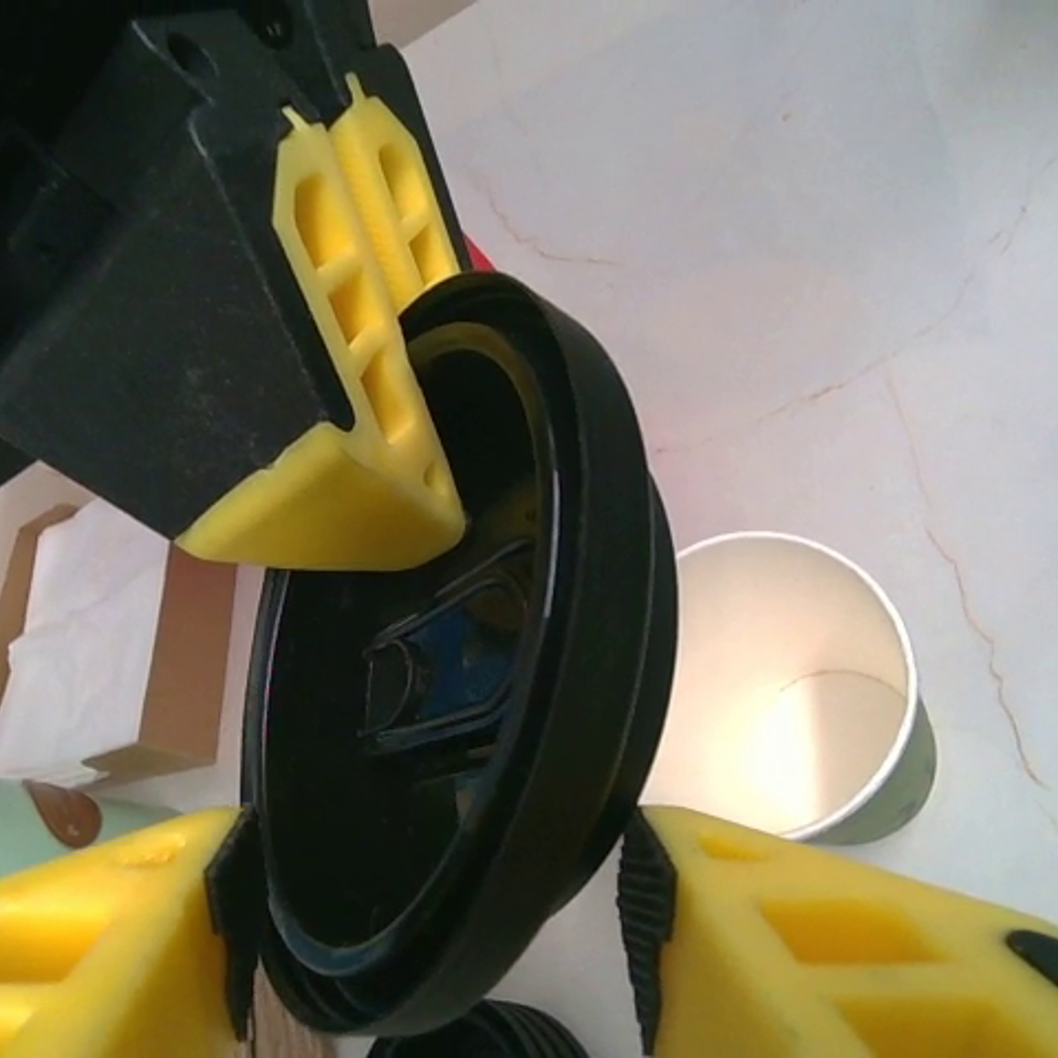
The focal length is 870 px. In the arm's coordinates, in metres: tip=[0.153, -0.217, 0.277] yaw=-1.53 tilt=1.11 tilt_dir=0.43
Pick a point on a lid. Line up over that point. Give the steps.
Lid: at (468, 730)
Spot straight below the gripper: (954, 965)
Offset right in the picture ≈ -0.005 m
Offset up in the picture ≈ 0.017 m
Picture right, in the arm's axes = (cos(yaw), sin(yaw)) = (cos(-1.53), sin(-1.53)) = (0.041, -0.999)
Picture up, in the arm's axes = (-sin(yaw), cos(yaw)) = (0.999, 0.041)
Move = offset right · picture right + offset up · picture up = -0.005 · (0.041, -0.999) + 0.017 · (0.999, 0.041) = (0.017, 0.006) m
Goal = tip + move = (0.153, -0.217) + (0.017, 0.006) = (0.170, -0.211) m
Distance to move = √(0.017² + 0.006²) = 0.018 m
Lined up to begin with (within 0.02 m)? 0.018 < 0.02, so yes
